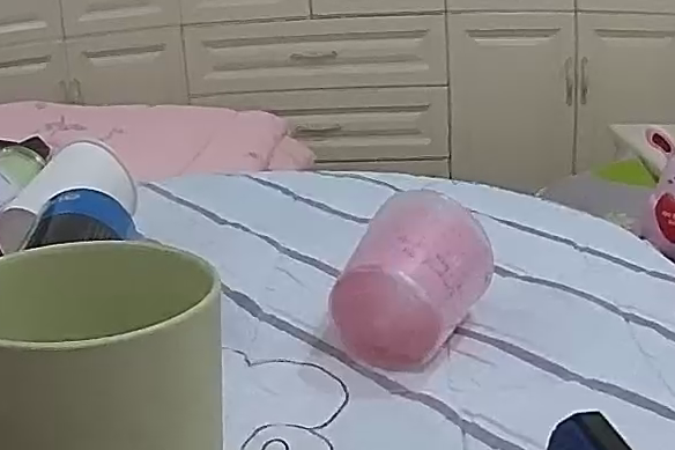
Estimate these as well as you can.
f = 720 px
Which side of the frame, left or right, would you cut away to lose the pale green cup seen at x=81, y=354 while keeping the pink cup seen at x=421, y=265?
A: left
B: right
A

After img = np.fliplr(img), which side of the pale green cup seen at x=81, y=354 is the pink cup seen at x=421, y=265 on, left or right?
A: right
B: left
B

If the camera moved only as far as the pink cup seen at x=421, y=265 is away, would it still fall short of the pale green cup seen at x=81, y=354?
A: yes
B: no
B

